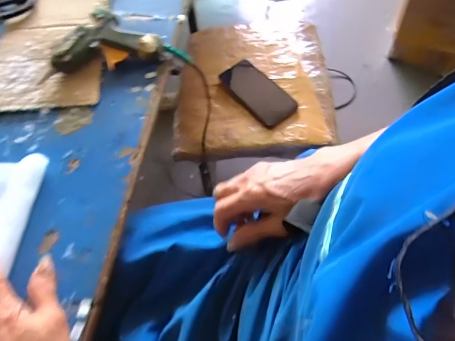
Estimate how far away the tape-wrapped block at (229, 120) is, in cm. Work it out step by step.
Opposite edges: (177, 96), (333, 96)
Actual size ≈ 33.4 cm
Size in pixels = 333 − 177 = 156 px
Focal length ≈ 370 px
Distance from the camera = focal length × actual size / size in pixels = 370 × 33.4 / 156 = 79.2 cm
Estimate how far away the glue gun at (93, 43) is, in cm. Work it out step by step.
Opposite edges: (42, 78), (163, 53)
Actual size ≈ 16.7 cm
Size in pixels = √((163 − 42)² + (78 − 53)²) = 124 px
Distance from the camera = focal length × actual size / size in pixels = 370 × 16.7 / 124 = 49.8 cm
